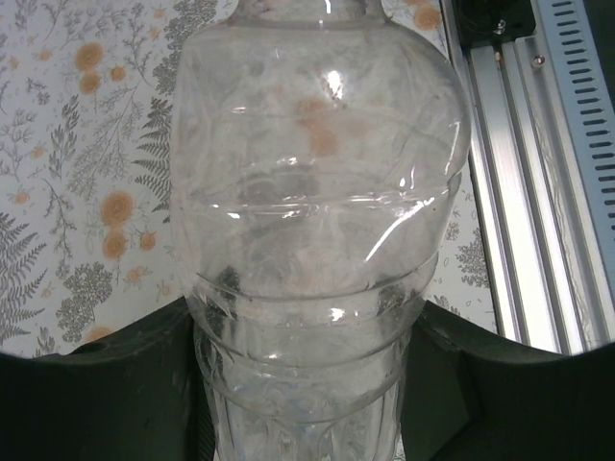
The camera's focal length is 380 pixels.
<question>how far away is the spot at pixel (86, 285) from the camera in this shot
(in millimetres)</question>
<answer>399 millimeters</answer>
<question>Not the pixel distance, the real one: how far is the spot at pixel (61, 237) from the aluminium rail at (538, 191)? (in millimetres)</question>
<answer>494 millimeters</answer>
<question>Of the aluminium rail at (538, 191) and the spot at pixel (423, 345), which has the smaller depth?</question>
<answer>the spot at pixel (423, 345)</answer>
<question>I want to know how far the spot at pixel (423, 345) is from the spot at pixel (86, 285). (in millimetres)</question>
<answer>402 millimeters</answer>
<question>Looking at this photo, what's the depth of the spot at pixel (596, 328)? (in millimetres)</question>
<answer>307 millimeters</answer>
